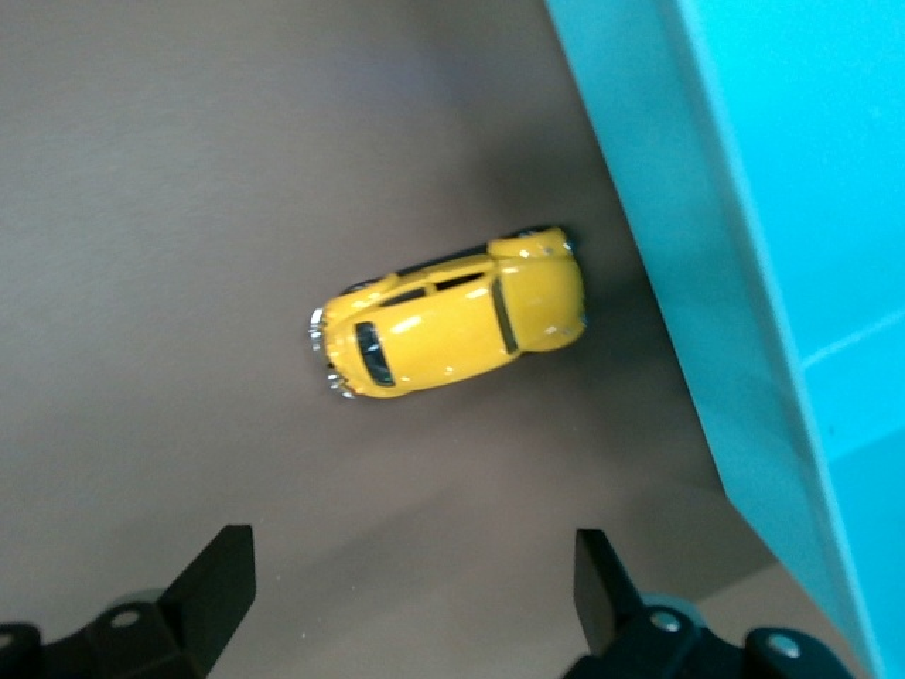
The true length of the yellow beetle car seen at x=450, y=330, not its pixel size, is 0.104 m.
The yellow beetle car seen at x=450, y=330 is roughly 0.045 m across.
